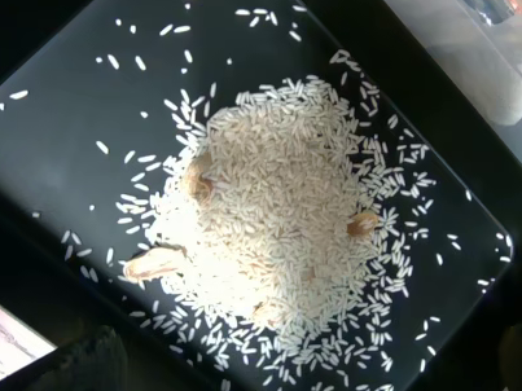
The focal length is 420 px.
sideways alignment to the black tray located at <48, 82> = Left: 11.3 centimeters
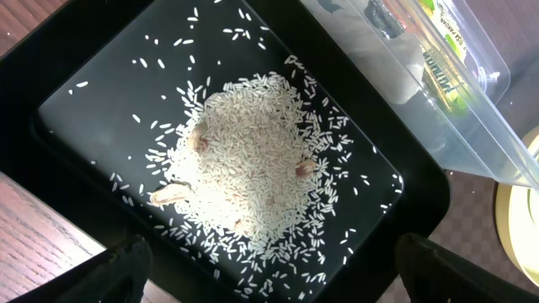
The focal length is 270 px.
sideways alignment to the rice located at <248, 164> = Left: 1.7 centimeters
